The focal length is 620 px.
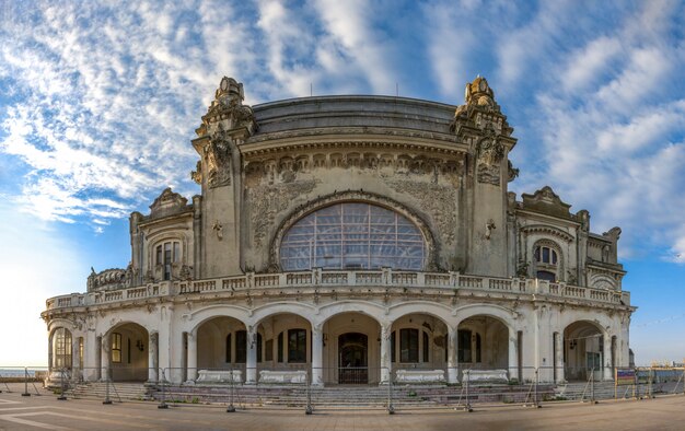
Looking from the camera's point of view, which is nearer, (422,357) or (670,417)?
(670,417)

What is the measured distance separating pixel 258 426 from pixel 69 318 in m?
24.8

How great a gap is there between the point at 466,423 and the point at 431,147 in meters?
22.5

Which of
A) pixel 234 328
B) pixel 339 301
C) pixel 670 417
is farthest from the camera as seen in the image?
pixel 234 328

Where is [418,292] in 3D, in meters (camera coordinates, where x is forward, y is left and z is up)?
(32.09, -3.95, -4.01)

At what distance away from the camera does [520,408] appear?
83.4ft

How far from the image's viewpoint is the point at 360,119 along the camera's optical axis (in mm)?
42125

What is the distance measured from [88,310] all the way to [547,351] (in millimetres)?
27501

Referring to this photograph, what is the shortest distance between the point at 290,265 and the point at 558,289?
636 inches

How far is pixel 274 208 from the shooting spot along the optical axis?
131 ft

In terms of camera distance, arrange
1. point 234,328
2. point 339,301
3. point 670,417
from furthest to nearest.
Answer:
point 234,328 → point 339,301 → point 670,417

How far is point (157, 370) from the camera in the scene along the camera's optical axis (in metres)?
34.7

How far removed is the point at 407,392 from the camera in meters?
28.8

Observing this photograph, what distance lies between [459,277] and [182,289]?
15.4m

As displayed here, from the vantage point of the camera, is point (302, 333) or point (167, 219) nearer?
point (302, 333)

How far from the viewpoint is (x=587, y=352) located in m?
44.1

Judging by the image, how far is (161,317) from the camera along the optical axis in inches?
1364

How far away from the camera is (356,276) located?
106 ft

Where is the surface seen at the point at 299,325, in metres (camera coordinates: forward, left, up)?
(36.66, 2.57, -6.53)

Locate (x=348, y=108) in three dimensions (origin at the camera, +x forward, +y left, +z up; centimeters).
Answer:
(4378, -43, 757)

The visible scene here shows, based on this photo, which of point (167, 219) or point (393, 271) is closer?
point (393, 271)

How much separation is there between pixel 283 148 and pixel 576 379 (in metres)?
25.0

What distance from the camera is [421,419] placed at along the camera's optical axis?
21.2 meters
